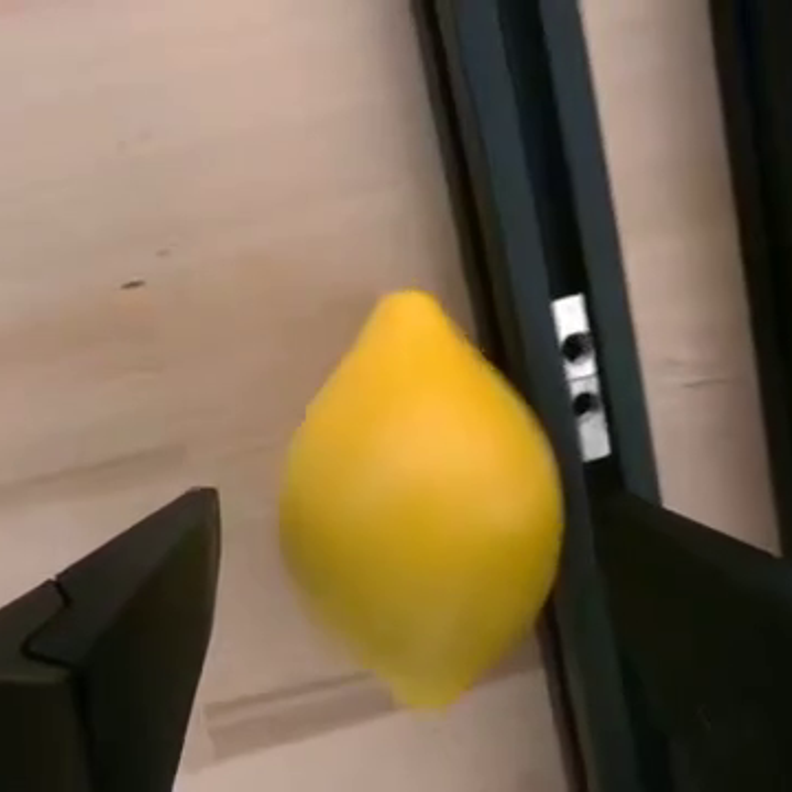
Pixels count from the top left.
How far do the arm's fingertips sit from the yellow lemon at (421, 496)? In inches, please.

Approximately 0.3 inches.

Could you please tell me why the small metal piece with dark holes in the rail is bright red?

It's actually silvery white, not red.

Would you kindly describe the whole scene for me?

A yellow lemon is seen from above between two dark gripper fingers, over a pale wooden surface. A dark grooved rail runs along the right side, with a small silvery piece with dark holes set in its groove. Another dark edge is visible at the far right.

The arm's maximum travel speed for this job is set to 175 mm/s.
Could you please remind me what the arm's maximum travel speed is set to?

175 mm/s.

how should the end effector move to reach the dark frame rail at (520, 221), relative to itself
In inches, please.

Right: 0.8 inches, then up: 1.7 inches, then forward: 0.9 inches.

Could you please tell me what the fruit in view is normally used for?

Flavouring food and drinks.

